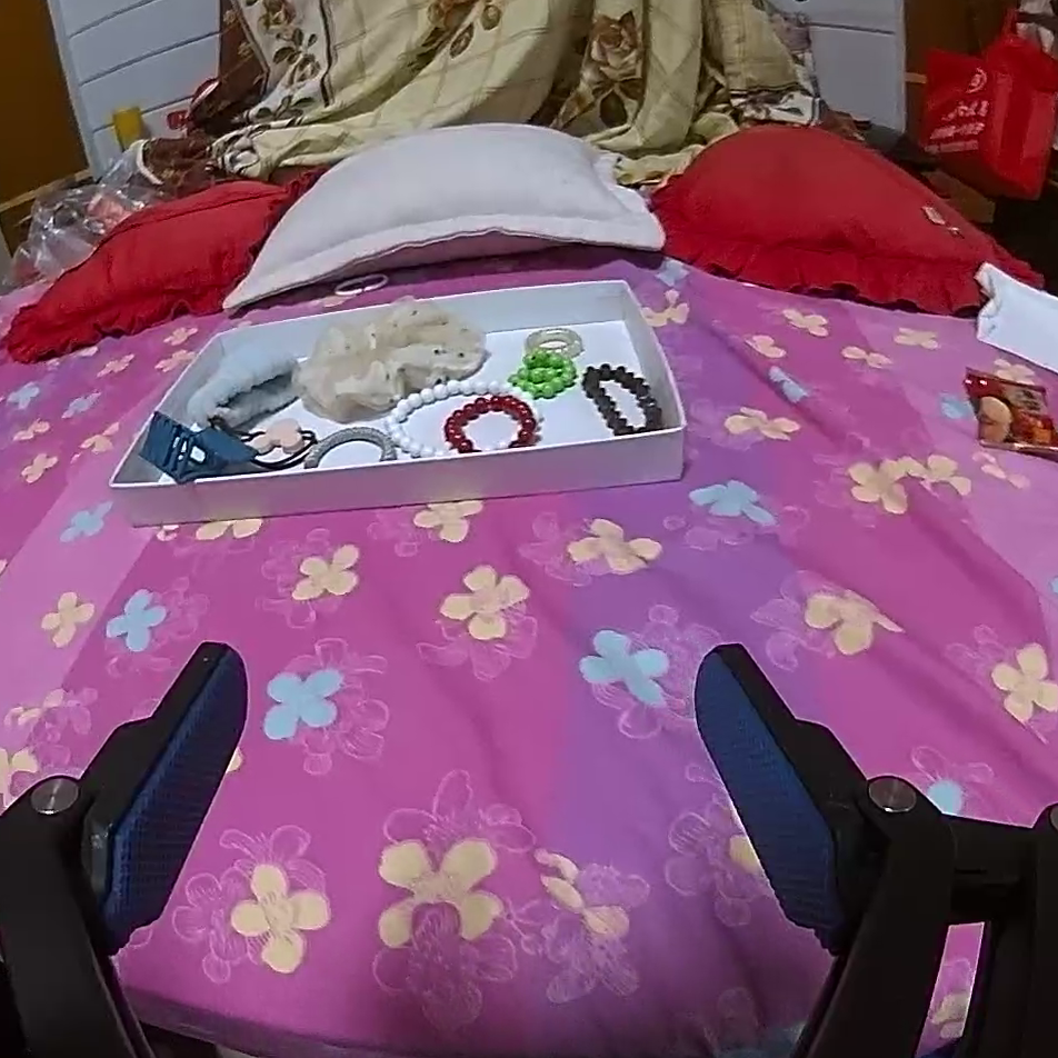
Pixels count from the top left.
Q1. The cream scrunchie length?
A1. 13.0 cm

Q2. Point to the blue hair clip, then give the depth in cm.
A2. [189, 448], 36.4 cm

Q3. Does the photo show a white tray? Answer yes or no.
A3. Yes

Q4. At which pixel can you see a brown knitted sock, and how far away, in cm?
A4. This image doesn't seem to have a brown knitted sock in it.

